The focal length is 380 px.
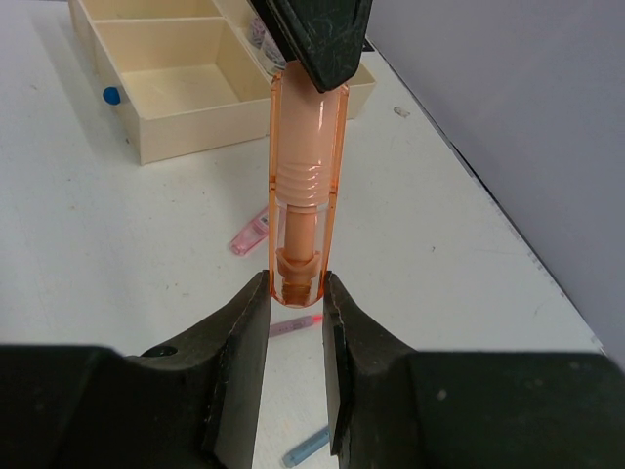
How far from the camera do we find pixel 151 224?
0.400 meters

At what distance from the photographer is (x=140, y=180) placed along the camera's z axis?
42.0 centimetres

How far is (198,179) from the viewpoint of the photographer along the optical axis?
0.447m

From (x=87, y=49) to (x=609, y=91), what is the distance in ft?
2.168

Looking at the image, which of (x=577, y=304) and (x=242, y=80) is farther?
(x=577, y=304)

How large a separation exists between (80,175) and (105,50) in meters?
0.133

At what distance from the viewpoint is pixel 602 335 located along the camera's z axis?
1.880 ft

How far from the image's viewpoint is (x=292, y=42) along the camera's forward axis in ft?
0.361

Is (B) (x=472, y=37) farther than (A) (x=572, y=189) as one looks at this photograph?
Yes

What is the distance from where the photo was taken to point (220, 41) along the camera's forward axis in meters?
0.519

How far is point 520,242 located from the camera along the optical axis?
1.965 feet

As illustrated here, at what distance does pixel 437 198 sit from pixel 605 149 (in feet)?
0.736

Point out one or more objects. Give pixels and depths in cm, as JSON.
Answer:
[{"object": "cream tray", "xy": [196, 137], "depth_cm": 43.8}, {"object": "orange pen", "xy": [303, 157], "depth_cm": 12.9}]

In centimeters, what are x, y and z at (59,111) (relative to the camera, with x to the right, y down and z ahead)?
(-28.6, -14.5, 42.7)

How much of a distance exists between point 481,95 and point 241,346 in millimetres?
671

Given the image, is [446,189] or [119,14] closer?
[119,14]

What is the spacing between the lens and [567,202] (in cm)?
56.6

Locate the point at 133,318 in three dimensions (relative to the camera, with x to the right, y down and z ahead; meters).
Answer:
(-0.165, 0.071, 0.349)
